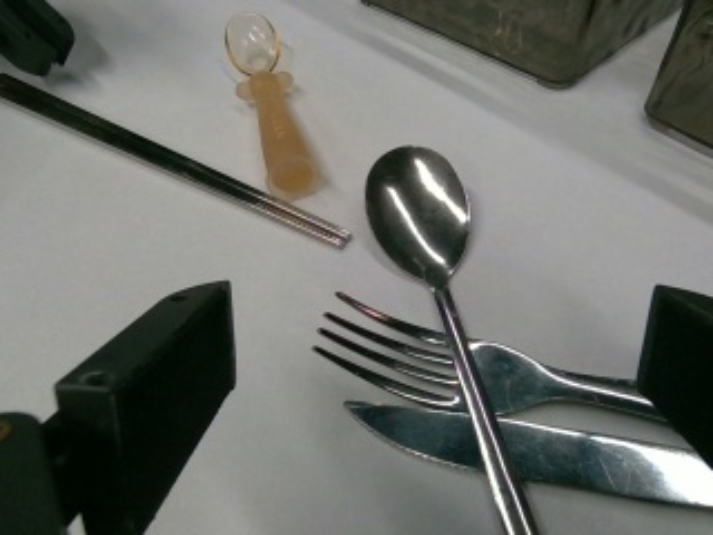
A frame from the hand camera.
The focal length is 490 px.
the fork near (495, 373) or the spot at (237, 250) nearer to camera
the fork near (495, 373)

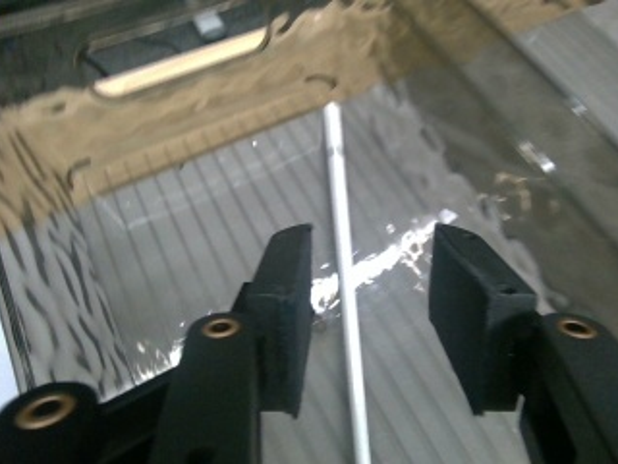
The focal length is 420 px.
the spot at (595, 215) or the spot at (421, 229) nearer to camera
the spot at (595, 215)

